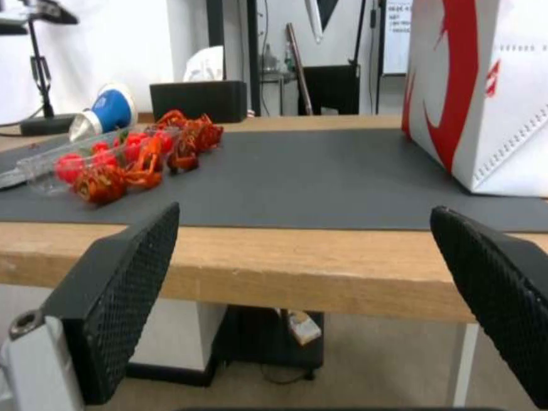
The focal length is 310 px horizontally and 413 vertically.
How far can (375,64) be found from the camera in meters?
2.587

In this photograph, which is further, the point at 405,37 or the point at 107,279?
the point at 405,37

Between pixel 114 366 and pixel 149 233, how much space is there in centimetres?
3.0

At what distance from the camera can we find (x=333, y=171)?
365 millimetres

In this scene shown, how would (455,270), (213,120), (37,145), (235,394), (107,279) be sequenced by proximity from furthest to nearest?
(235,394)
(213,120)
(37,145)
(455,270)
(107,279)

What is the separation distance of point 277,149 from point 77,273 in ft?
1.357

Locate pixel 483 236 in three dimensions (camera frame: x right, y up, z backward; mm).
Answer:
(65, -7, -93)

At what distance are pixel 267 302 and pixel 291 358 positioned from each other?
1.041m

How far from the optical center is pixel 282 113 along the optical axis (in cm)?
195.7

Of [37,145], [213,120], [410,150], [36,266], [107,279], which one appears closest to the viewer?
[107,279]

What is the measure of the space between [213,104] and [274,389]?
804 mm

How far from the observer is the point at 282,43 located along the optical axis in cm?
269.7

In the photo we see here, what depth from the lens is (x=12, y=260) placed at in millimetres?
235

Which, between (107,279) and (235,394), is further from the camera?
(235,394)

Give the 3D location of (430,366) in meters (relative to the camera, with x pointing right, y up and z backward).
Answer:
(0.616, -0.473, -1.190)

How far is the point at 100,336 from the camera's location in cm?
7.3

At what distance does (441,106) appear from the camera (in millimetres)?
341

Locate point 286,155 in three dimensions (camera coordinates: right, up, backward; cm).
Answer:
(1.9, 5.5, -44.7)

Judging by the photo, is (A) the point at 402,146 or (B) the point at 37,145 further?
(B) the point at 37,145

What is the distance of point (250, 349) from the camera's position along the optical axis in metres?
1.213

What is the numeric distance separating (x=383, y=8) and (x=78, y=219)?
2.612 metres

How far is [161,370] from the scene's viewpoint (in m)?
1.174

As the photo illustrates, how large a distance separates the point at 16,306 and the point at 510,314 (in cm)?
161.3
